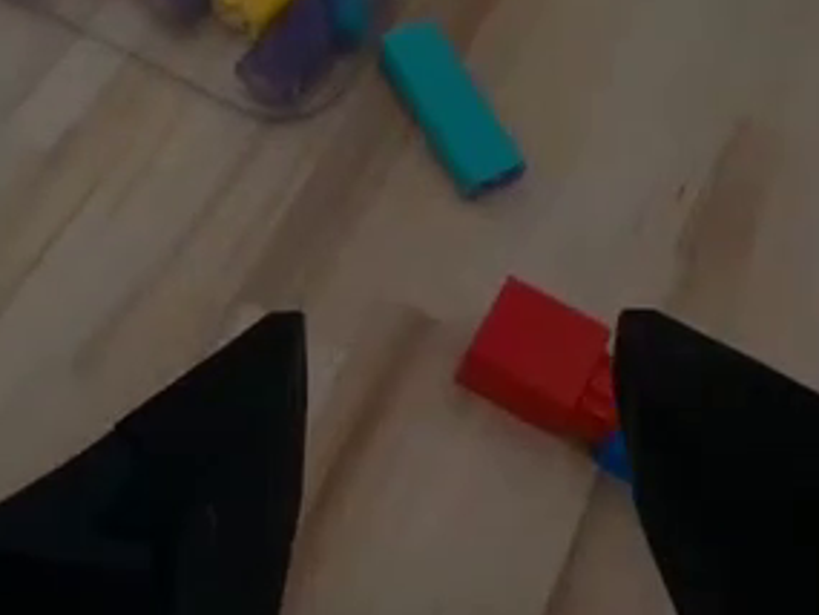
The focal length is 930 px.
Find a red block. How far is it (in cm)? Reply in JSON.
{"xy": [538, 357], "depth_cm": 29.2}
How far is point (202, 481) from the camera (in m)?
0.07
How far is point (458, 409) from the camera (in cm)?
31.4
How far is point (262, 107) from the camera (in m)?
0.37
